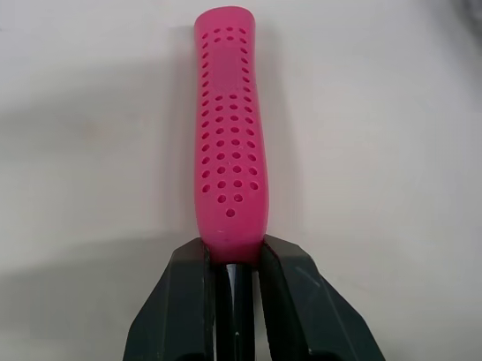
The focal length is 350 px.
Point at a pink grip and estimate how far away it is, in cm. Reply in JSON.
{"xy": [231, 185], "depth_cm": 9.3}
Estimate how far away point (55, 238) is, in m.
0.10
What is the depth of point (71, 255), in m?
0.10
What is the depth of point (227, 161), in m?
0.10
